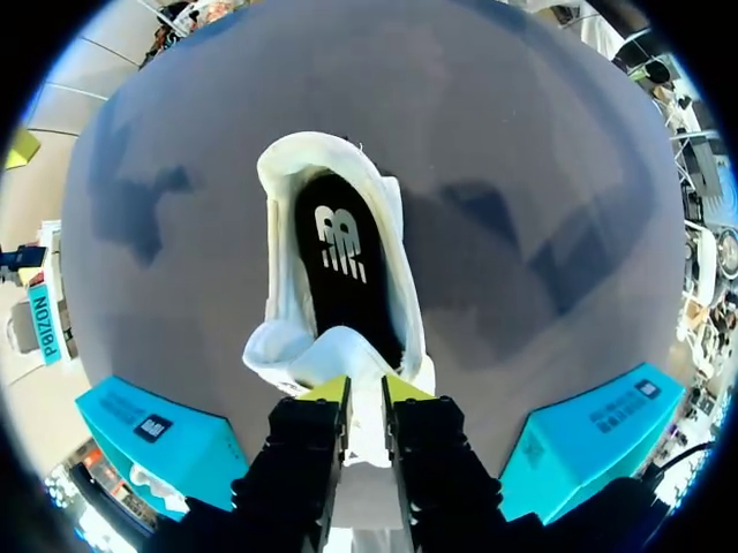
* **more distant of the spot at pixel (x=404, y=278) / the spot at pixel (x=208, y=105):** spot at pixel (x=208, y=105)
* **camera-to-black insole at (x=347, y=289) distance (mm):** 179
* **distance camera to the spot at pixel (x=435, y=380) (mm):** 230
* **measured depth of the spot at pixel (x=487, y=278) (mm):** 211
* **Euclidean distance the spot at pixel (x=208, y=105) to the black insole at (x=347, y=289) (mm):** 283
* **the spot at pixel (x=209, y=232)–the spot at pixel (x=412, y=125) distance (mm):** 229
